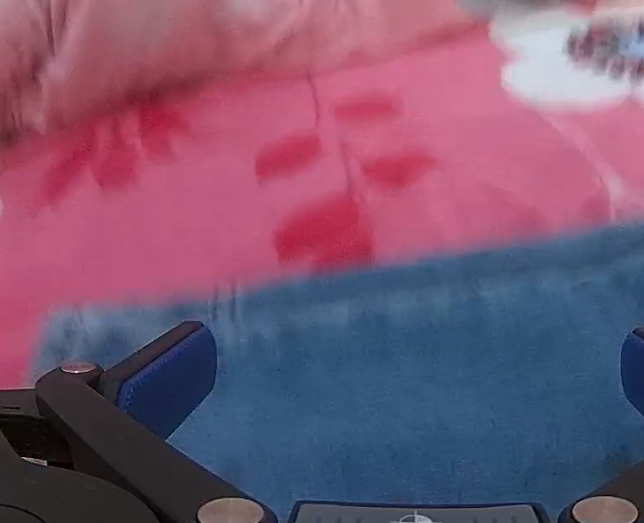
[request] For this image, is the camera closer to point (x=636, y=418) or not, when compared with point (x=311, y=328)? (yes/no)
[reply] Yes.
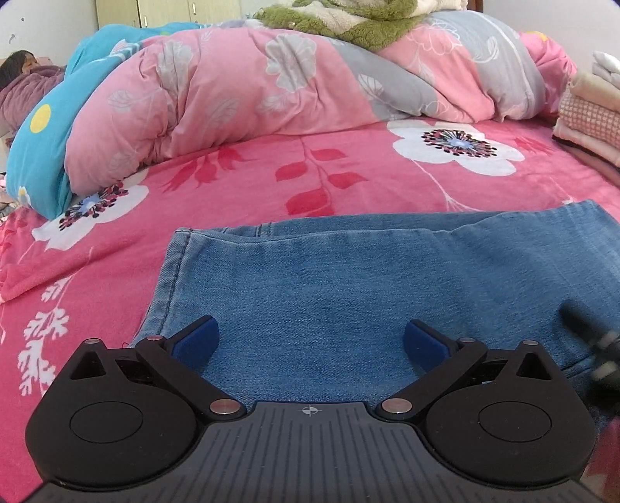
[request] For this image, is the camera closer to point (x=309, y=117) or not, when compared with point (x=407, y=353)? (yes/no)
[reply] No.
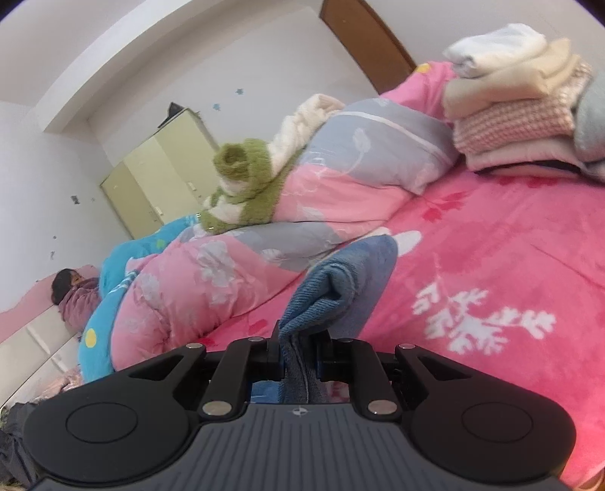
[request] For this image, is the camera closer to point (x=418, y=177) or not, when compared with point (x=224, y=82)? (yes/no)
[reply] Yes.
